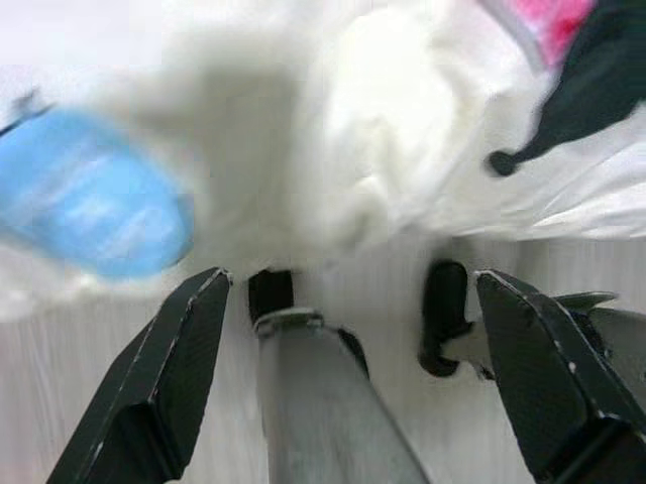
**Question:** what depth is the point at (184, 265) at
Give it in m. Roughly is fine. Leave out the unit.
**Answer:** 0.19

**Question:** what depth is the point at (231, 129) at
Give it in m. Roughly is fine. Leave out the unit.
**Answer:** 0.15

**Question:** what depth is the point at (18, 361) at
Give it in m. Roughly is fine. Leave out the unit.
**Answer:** 0.57

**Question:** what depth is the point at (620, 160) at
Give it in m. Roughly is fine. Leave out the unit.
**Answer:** 0.20

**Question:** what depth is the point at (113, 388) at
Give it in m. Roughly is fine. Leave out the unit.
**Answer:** 0.07

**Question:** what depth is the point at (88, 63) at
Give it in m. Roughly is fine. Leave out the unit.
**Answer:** 0.13

